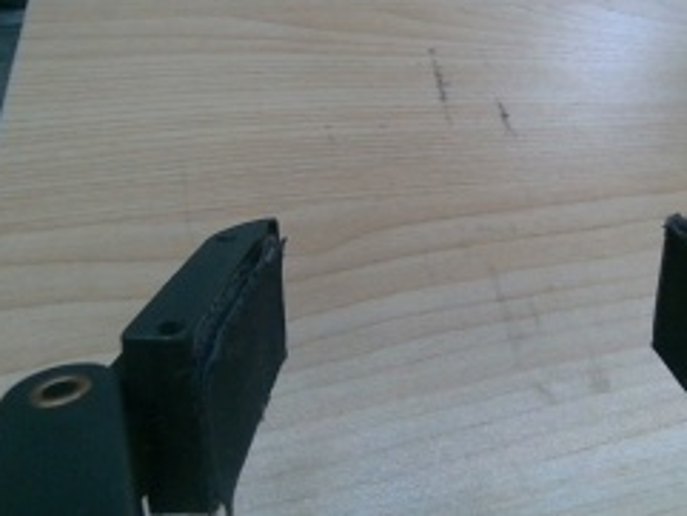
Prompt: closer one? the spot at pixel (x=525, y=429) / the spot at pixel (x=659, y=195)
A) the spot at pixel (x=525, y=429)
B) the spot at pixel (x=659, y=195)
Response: A

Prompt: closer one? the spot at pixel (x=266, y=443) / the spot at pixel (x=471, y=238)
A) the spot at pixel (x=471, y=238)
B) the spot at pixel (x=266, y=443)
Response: B

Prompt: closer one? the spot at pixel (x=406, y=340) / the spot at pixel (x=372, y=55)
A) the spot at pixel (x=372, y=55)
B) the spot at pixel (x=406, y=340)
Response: B

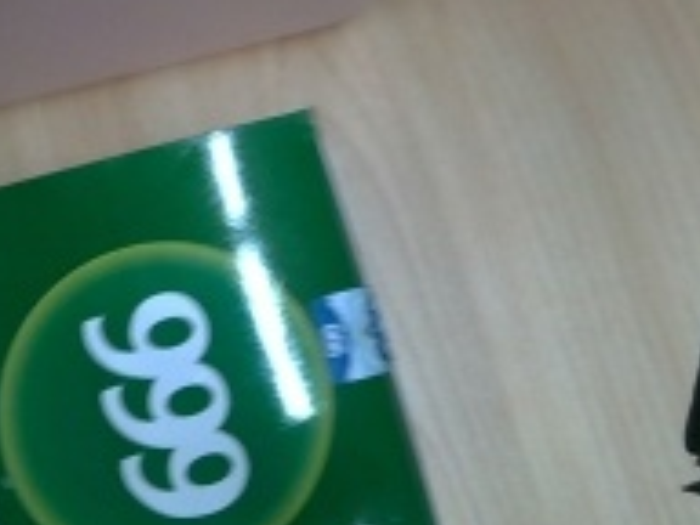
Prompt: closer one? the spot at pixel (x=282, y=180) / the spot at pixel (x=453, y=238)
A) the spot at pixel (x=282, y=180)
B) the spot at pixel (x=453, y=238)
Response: A

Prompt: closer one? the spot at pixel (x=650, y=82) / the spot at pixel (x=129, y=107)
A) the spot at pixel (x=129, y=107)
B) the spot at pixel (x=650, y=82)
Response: A

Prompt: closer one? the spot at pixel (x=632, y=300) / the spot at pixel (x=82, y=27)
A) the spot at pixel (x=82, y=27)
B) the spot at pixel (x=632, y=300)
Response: A

